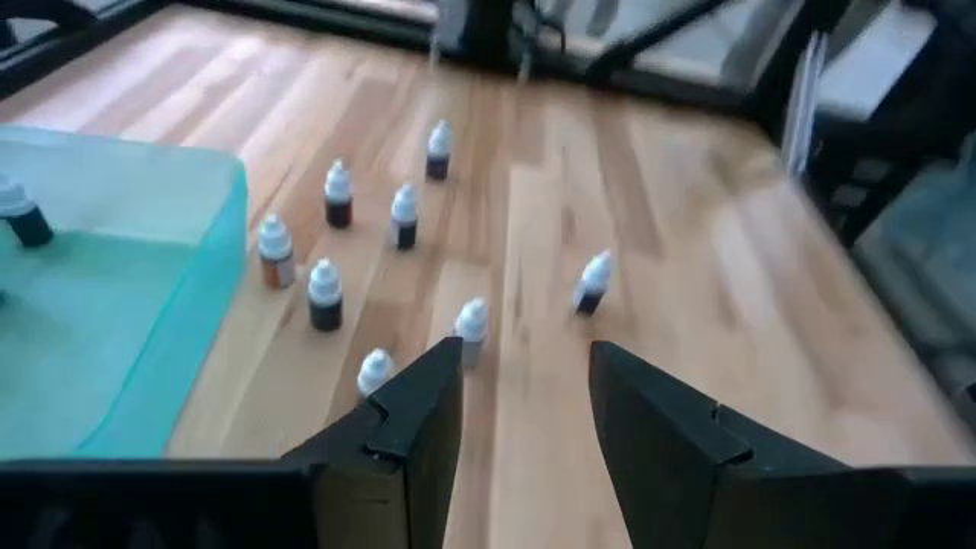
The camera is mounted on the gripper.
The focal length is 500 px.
Question: If you removed whichever of the small bottle @ (324, 279) or the tiny white-capped bottle @ (595, 281) is further left in the image, which would remain?
Answer: the tiny white-capped bottle

Question: If this photo were mirrored by mistake, on which side of the small bottle @ (324, 279) would the tiny white-capped bottle @ (595, 281) appear, left or right?
Answer: left

Question: Is there more horizontal room between the translucent green tray @ (119, 292) and the right edge of the photo than between it and the left edge?
Answer: yes

